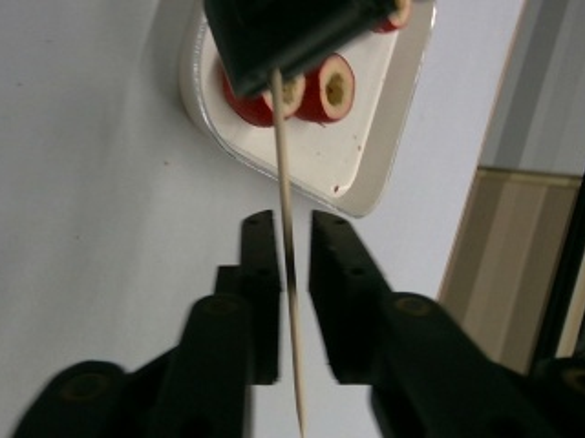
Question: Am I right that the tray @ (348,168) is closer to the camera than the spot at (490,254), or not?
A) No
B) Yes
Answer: B) Yes

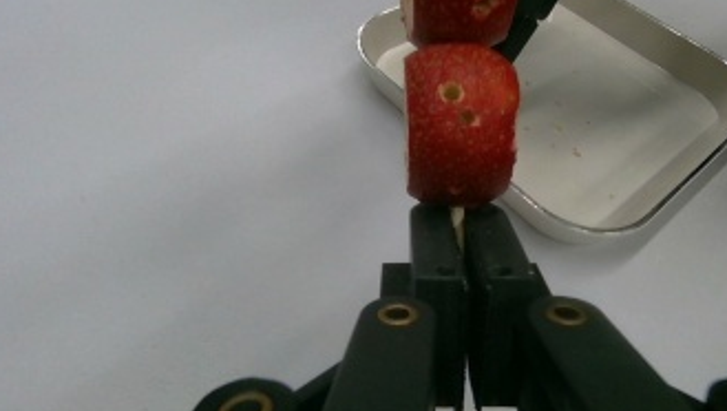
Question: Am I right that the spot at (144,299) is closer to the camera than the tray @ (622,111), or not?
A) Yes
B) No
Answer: A) Yes

